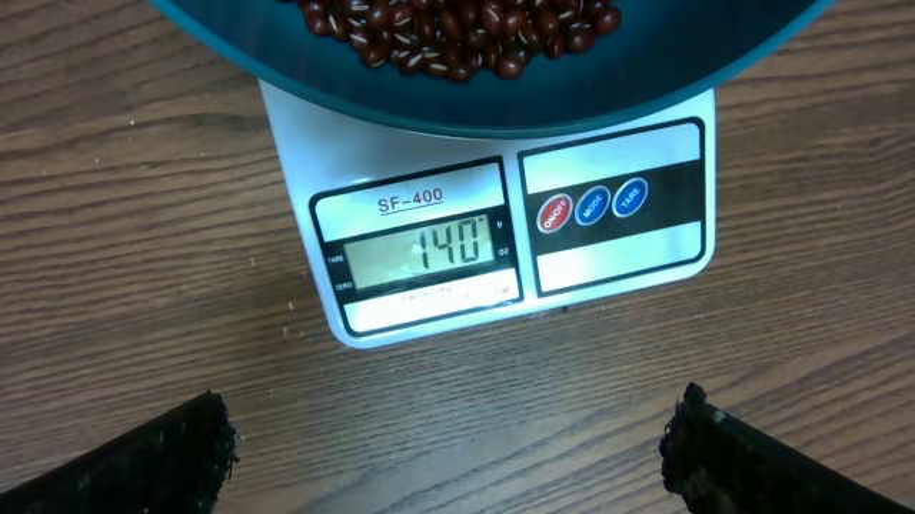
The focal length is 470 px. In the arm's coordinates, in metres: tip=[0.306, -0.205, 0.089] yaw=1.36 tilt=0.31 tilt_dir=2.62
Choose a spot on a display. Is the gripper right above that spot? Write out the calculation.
Display: pixel (443, 247)
Spot straight below the gripper: (437, 310)
Offset right in the picture: about 0.002 m
Offset up in the picture: about 0.025 m
Picture right, in the arm's axes = (cos(yaw), sin(yaw)) = (cos(1.36), sin(1.36)) = (0.209, 0.978)
Picture up, in the arm's axes = (-sin(yaw), cos(yaw)) = (-0.978, 0.209)
Move = offset right * picture right + offset up * picture up = 0.002 * (0.209, 0.978) + 0.025 * (-0.978, 0.209) = (-0.024, 0.007) m
New position = tip + move = (0.306, -0.205) + (-0.024, 0.007) = (0.282, -0.198) m
Length of the move = sqrt((-0.024)^2 + 0.007^2) = 0.025 m
Lined up (within 0.02 m)? 0.025 >= 0.02, so no
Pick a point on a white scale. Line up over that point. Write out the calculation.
White scale: pixel (468, 233)
Spot straight below the gripper: (437, 310)
Offset right in the picture: about 0.011 m
Offset up in the picture: about 0.030 m
Picture right, in the arm's axes = (cos(yaw), sin(yaw)) = (cos(1.36), sin(1.36)) = (0.209, 0.978)
Picture up, in the arm's axes = (-sin(yaw), cos(yaw)) = (-0.978, 0.209)
Move = offset right * picture right + offset up * picture up = 0.011 * (0.209, 0.978) + 0.030 * (-0.978, 0.209) = (-0.027, 0.017) m
New position = tip + move = (0.306, -0.205) + (-0.027, 0.017) = (0.279, -0.188) m
Length of the move = sqrt((-0.027)^2 + 0.017^2) = 0.032 m
Lined up before moving (within 0.02 m)? 0.032 >= 0.02, so no
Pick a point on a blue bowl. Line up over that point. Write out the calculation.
Blue bowl: pixel (684, 43)
Spot straight below the gripper: (437, 310)
Offset right in the picture: about 0.053 m
Offset up in the picture: about 0.081 m
Picture right, in the arm's axes = (cos(yaw), sin(yaw)) = (cos(1.36), sin(1.36)) = (0.209, 0.978)
Picture up, in the arm's axes = (-sin(yaw), cos(yaw)) = (-0.978, 0.209)
Move = offset right * picture right + offset up * picture up = 0.053 * (0.209, 0.978) + 0.081 * (-0.978, 0.209) = (-0.068, 0.069) m
New position = tip + move = (0.306, -0.205) + (-0.068, 0.069) = (0.238, -0.136) m
Length of the move = sqrt((-0.068)^2 + 0.069^2) = 0.097 m
Lined up before moving (within 0.02 m)? 0.097 >= 0.02, so no
